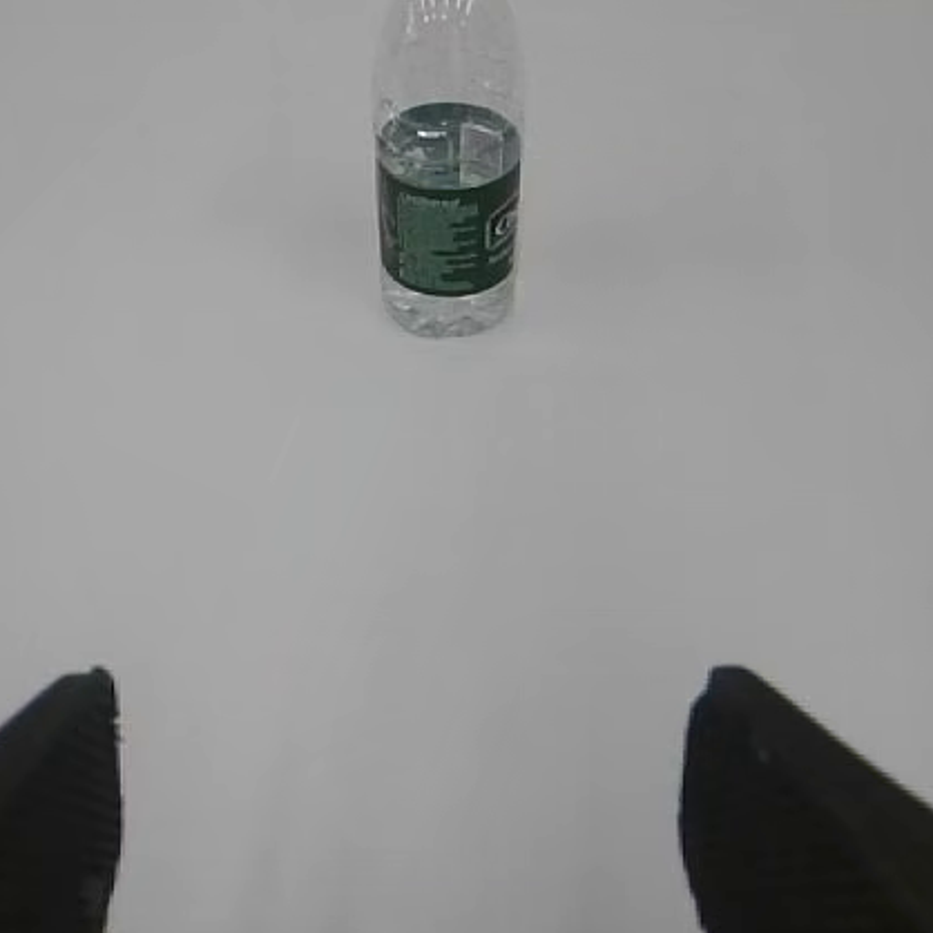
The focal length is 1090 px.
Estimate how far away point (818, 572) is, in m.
0.396
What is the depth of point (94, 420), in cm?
45.3
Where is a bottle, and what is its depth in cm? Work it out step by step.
Position in the image: (447, 68)
Endpoints: (378, 158), (518, 158)
Apparent size = 518 - 378 = 140 px
Physical size: about 5.4 cm
Distance from the camera = focal length * physical size / apparent size = 1090 * 5.4 / 140 = 42.0 cm
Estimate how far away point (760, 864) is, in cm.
9.5
